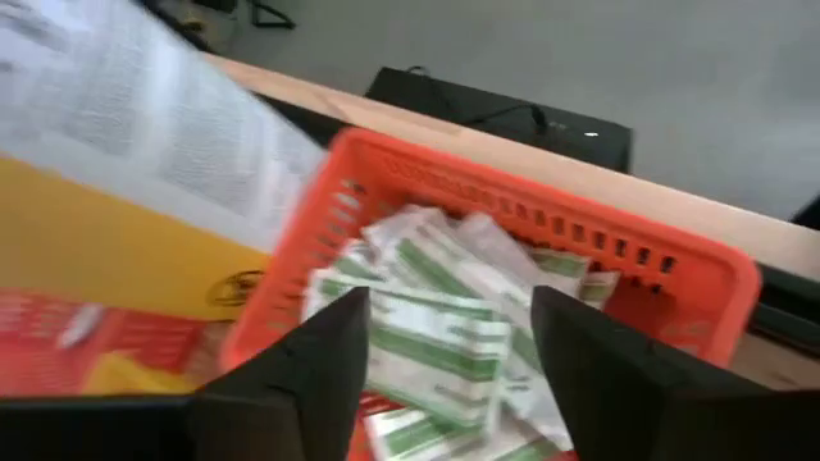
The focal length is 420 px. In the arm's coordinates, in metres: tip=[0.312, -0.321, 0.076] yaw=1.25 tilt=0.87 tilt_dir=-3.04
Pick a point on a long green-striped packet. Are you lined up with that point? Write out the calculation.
Long green-striped packet: pixel (440, 341)
Where the gripper would land if it went straight down: (495, 323)
Offset right in the picture: about -0.019 m
Offset up in the picture: about -0.005 m
Picture right, in the arm's axes = (cos(yaw), sin(yaw)) = (cos(1.25), sin(1.25)) = (0.315, 0.949)
Picture up, in the arm's axes = (-sin(yaw), cos(yaw)) = (-0.949, 0.315)
Move = offset right * picture right + offset up * picture up = -0.019 * (0.315, 0.949) + (-0.005) * (-0.949, 0.315) = (-0.001, -0.020) m
Target = tip + move = (0.312, -0.321) + (-0.001, -0.020) = (0.311, -0.341) m
Distance to move = sqrt((-0.001)^2 + (-0.020)^2) = 0.02002 m
Lined up (within 0.02 m)? 0.02002 >= 0.02, so no
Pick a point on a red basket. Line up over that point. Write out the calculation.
Red basket: pixel (684, 296)
Where the gripper would land if it went straight down: (495, 323)
Offset right in the picture: about 0.058 m
Offset up in the picture: about 0.007 m
Picture right, in the arm's axes = (cos(yaw), sin(yaw)) = (cos(1.25), sin(1.25)) = (0.315, 0.949)
Picture up, in the arm's axes = (-sin(yaw), cos(yaw)) = (-0.949, 0.315)
Move = offset right * picture right + offset up * picture up = 0.058 * (0.315, 0.949) + 0.007 * (-0.949, 0.315) = (0.012, 0.057) m
Target = tip + move = (0.312, -0.321) + (0.012, 0.057) = (0.324, -0.264) m
Distance to move = sqrt(0.012^2 + 0.057^2) = 0.058 m
Lined up before the move (within 0.02 m)? 0.058 >= 0.02, so no
